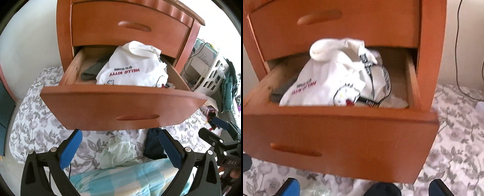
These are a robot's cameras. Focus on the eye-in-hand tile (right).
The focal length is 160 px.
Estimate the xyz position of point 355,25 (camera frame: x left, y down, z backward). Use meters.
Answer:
(0.015, -0.146, -0.284)

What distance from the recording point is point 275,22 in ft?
0.956

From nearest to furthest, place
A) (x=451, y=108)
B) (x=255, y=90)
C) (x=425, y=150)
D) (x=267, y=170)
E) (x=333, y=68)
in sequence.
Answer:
(x=425, y=150), (x=333, y=68), (x=255, y=90), (x=267, y=170), (x=451, y=108)

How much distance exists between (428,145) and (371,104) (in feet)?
0.421

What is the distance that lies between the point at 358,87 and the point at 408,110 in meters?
0.112

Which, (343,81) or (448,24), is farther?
(448,24)

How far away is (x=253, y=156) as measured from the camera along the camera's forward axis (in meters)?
0.280

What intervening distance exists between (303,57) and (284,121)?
0.344 metres

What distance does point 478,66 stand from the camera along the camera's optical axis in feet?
1.929

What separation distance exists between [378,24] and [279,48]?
0.241 m

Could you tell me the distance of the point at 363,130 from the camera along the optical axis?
0.158 m

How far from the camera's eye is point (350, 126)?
0.520ft

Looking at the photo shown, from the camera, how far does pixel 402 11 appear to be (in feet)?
0.823

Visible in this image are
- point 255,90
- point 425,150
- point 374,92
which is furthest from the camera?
point 255,90

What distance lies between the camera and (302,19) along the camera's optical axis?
28.6 cm

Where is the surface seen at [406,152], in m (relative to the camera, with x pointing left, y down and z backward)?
(-0.050, 0.061, -0.167)

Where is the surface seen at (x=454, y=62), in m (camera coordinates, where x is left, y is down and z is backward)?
(-0.410, -0.185, -0.618)

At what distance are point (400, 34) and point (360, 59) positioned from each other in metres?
0.094

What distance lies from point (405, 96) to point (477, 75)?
1.828 feet

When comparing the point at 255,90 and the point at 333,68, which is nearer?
the point at 333,68

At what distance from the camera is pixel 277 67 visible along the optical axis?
1.307ft

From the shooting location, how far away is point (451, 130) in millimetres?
447

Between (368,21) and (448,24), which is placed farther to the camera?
(448,24)
